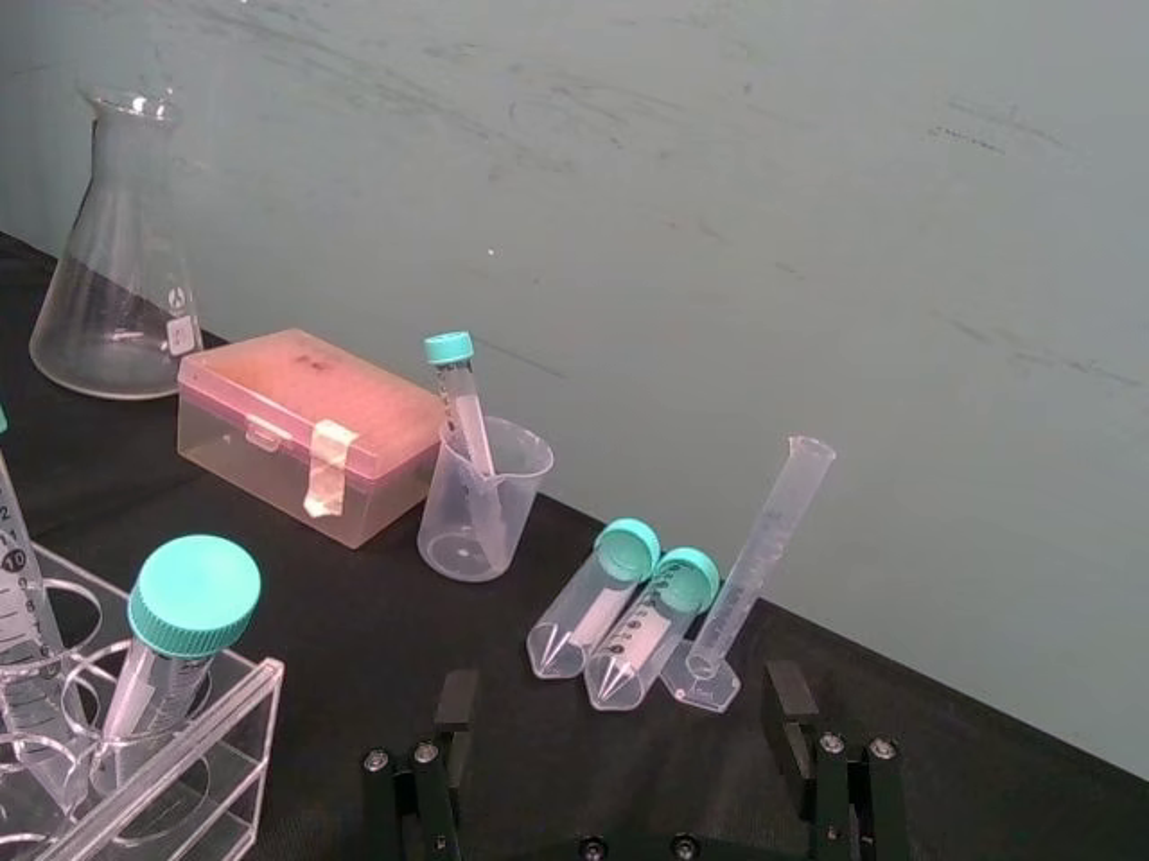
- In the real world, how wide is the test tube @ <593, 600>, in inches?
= 1.2
